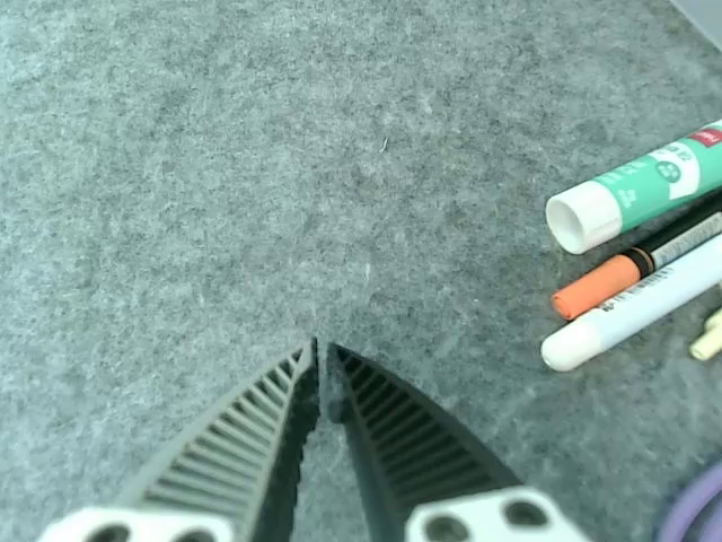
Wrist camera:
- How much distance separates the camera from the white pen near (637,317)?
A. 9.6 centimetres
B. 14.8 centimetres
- B. 14.8 centimetres
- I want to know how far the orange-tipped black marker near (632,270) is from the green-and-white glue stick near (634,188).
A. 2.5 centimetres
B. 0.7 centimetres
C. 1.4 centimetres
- A. 2.5 centimetres
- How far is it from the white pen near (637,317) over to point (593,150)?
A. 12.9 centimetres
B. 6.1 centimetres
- B. 6.1 centimetres
